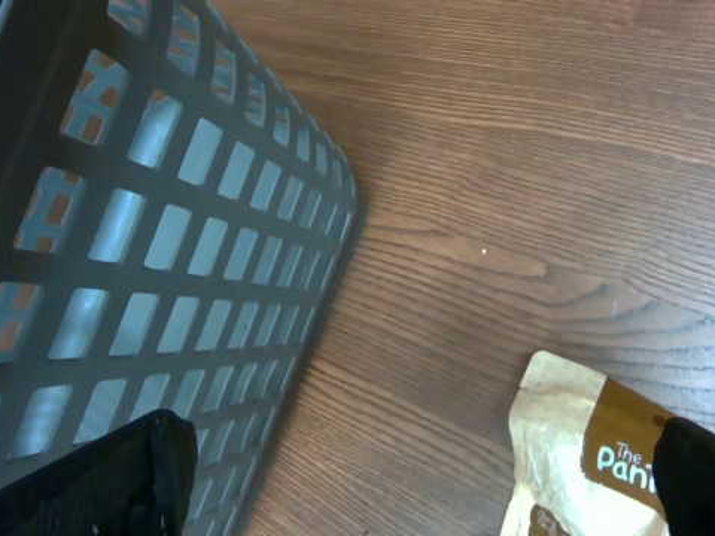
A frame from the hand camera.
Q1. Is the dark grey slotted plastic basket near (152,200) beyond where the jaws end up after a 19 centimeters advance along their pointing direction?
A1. No.

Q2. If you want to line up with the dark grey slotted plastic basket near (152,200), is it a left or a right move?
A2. Left.

